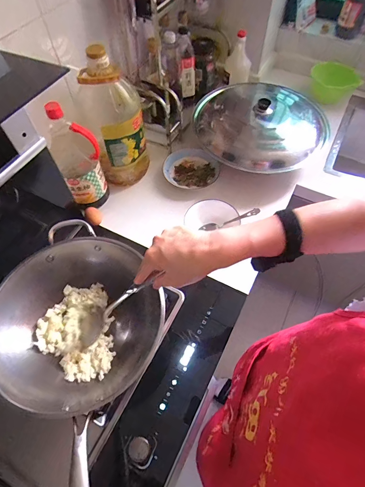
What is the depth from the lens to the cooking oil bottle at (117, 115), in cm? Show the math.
Opposite edges: (89, 45), (135, 184)
Actual size across the view ≈ 37.5 cm
Size in the image = √((135 − 89)² + (184 − 45)²) = 146 px
Focal length ≈ 290 px
Depth = focal length × actual size / size in the image = 290 × 37.5 / 146 = 74.5 cm
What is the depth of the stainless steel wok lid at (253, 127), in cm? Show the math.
Opposite edges: (192, 127), (329, 127)
Actual size across the view ≈ 41.3 cm
Size in the image = 329 − 192 = 137 px
Depth = focal length × actual size / size in the image = 290 × 41.3 / 137 = 87.4 cm
